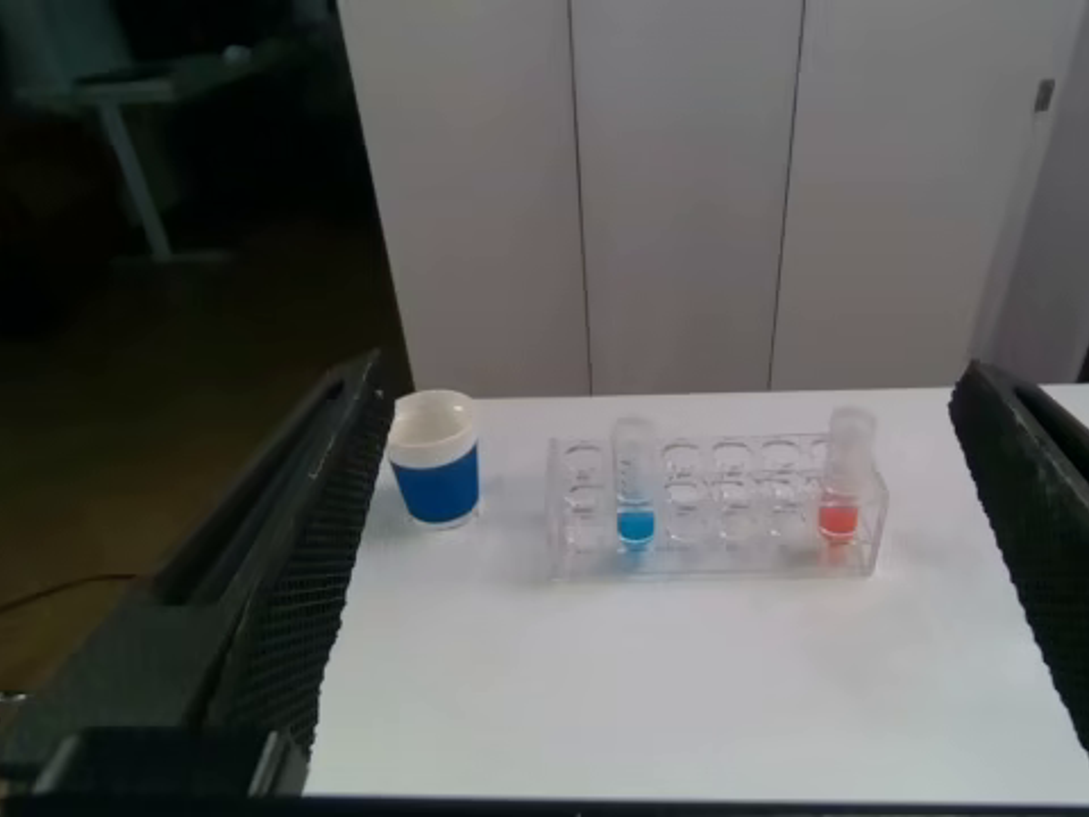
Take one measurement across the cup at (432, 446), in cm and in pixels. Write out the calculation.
Physical size: about 10.7 cm
Opposite edges: (432, 391), (432, 525)
Apparent size = 525 - 391 = 134 px
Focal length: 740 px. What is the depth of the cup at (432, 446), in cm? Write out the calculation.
Depth = focal length * physical size / apparent size = 740 * 10.7 / 134 = 59.1 cm
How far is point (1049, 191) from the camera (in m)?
1.305
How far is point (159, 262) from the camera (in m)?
3.219
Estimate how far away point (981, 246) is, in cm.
120.4
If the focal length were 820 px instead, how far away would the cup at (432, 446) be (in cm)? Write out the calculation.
Depth = focal length * physical size / apparent size = 820 * 10.7 / 134 = 65.5 cm
